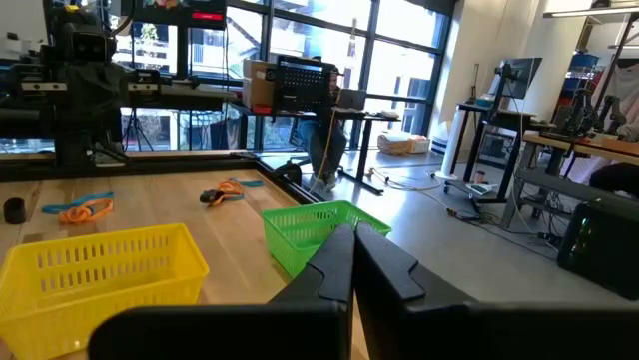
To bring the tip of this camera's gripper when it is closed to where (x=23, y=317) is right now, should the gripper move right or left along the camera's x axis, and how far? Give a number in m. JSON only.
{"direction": "left", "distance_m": 0.223}

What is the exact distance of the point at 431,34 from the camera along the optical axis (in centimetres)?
440.8

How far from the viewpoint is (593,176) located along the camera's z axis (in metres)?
2.695

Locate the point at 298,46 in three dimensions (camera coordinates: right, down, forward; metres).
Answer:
(-0.303, -1.450, 3.518)

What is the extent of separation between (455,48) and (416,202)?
243.3 cm

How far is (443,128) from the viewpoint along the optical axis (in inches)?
186.08

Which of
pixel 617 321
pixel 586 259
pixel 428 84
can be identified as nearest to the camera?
pixel 617 321

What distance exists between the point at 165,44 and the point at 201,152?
2366mm

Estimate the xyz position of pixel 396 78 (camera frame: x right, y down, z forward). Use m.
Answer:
(0.959, -1.371, 4.380)

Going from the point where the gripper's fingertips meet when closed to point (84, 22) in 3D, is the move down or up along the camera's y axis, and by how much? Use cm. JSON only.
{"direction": "up", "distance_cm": 26.7}

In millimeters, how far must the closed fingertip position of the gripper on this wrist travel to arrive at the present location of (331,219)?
402

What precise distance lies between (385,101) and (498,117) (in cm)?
176.9

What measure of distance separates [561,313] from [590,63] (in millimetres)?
5183

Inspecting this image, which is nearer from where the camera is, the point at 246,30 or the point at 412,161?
the point at 246,30

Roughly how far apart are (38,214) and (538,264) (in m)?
2.790

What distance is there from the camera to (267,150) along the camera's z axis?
3.818 m

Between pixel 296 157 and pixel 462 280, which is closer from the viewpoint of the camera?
pixel 462 280

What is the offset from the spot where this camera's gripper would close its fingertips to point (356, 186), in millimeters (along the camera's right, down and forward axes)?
(324, 50, 3393)

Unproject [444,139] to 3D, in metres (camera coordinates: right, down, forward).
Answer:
(1.742, -0.594, 4.749)

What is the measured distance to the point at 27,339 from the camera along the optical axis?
0.236 metres

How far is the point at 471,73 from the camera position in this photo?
179.24 inches

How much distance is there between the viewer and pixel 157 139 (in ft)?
9.527

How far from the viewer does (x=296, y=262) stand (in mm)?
378

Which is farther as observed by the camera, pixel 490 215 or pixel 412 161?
pixel 412 161

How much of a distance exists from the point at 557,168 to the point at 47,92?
3298 millimetres

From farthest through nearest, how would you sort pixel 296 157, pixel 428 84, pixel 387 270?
pixel 428 84 → pixel 296 157 → pixel 387 270

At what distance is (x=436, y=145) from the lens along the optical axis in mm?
4880
